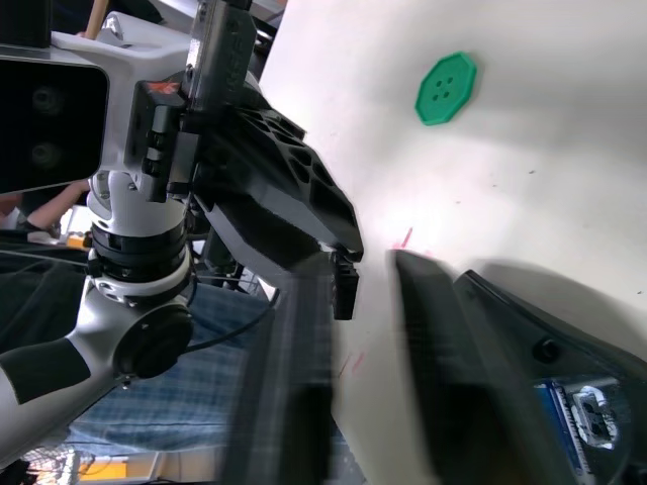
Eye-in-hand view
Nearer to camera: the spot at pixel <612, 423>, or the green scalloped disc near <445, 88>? The spot at pixel <612, 423>.
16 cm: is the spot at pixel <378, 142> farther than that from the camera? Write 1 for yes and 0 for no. 1
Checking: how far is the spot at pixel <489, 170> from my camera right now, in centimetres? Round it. Roughly 21 cm.
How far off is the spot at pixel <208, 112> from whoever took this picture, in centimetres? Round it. Roughly 13 cm.
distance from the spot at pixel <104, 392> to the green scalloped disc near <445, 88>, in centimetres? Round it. Roughly 34 cm.
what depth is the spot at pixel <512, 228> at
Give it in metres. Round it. Roughly 0.19 m.
